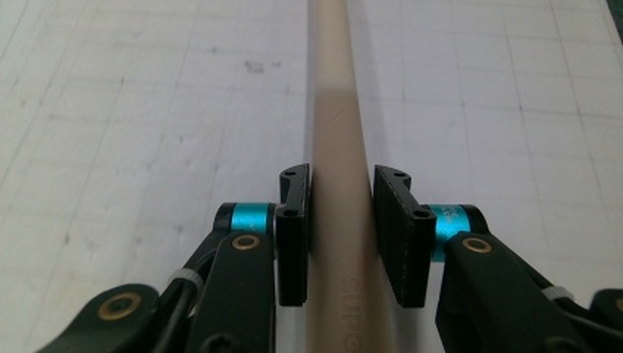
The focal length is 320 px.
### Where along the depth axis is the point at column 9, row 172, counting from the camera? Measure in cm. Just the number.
11.9

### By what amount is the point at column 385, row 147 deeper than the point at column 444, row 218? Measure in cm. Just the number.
4.8

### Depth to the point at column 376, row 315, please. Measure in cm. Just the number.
7.1

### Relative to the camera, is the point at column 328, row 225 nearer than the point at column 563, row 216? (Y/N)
Y

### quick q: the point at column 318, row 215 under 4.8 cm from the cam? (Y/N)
N

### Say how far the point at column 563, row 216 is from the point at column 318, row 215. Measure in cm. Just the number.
9.3

